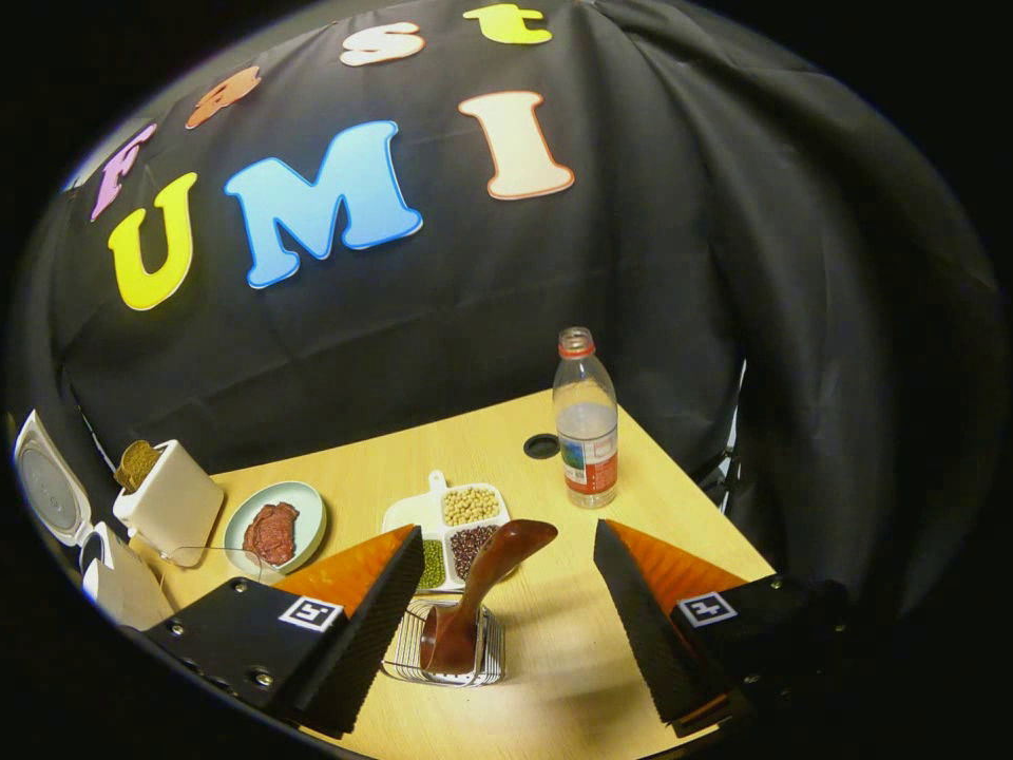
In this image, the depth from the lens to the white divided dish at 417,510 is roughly 38.4 centimetres.
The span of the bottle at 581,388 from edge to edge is 5.2 centimetres.
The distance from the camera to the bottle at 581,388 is 27.3 centimetres.
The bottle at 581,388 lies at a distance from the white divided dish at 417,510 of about 26.6 centimetres.
